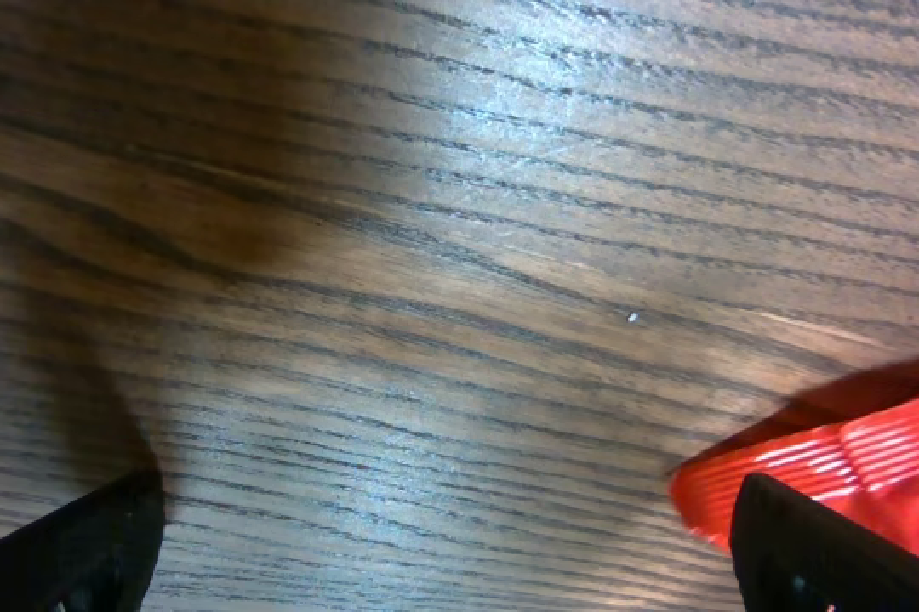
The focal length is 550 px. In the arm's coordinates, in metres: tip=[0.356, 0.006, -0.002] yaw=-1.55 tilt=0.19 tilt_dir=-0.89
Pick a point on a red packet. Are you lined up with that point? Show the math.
Red packet: pixel (887, 466)
Where the gripper would land: (425, 467)
Offset right in the image ≈ 0.098 m
Offset up in the image ≈ -0.006 m
Image right, in the arm's axes = (cos(yaw), sin(yaw)) = (cos(-1.55), sin(-1.55)) = (0.021, -1.000)
Image up, in the arm's axes = (-sin(yaw), cos(yaw)) = (1.000, 0.021)
Move = offset right × image right + offset up × image up = 0.098 × (0.021, -1.000) + (-0.006) × (1.000, 0.021) = (-0.004, -0.098) m
Goal = tip + move = (0.356, 0.006) + (-0.004, -0.098) = (0.352, -0.092) m
Distance to move = √((-0.004)² + (-0.098)²) = 0.098 m
Lined up (within 0.02 m)? 0.098 ≥ 0.02, so no
